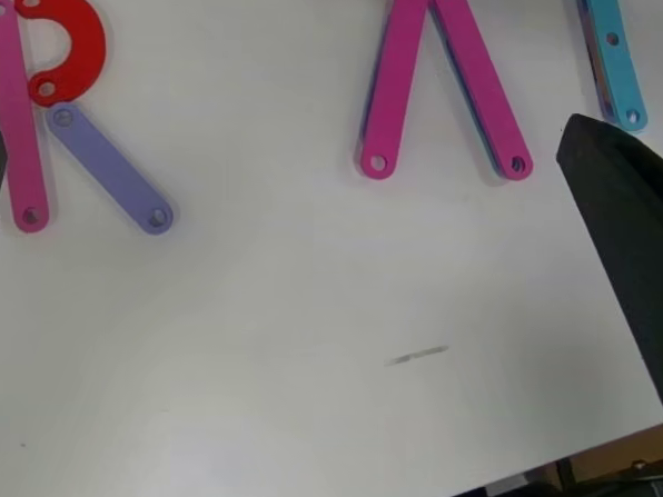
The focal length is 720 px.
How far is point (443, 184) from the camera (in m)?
0.413
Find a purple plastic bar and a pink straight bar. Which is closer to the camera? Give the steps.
Purple plastic bar: at (100, 157), depth ≈ 37.5 cm
Pink straight bar: at (486, 96), depth ≈ 42.1 cm
Comparison: 37.5 < 42.1
Answer: purple plastic bar
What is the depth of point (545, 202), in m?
0.423
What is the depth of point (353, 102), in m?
0.414
